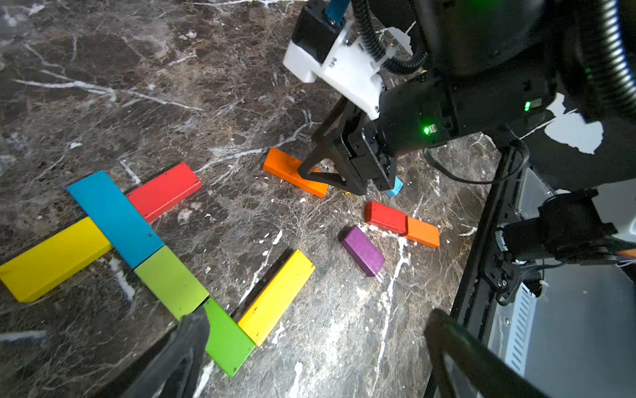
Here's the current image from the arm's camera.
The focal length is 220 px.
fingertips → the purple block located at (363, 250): 20.3 cm.
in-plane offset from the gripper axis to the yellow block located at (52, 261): Left: 20.5 cm, then down: 3.7 cm.
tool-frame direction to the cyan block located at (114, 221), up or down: Down.
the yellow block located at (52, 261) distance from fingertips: 22.1 cm.
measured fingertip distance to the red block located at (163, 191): 20.4 cm.
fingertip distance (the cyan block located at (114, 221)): 20.8 cm.
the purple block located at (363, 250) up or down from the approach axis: Down.
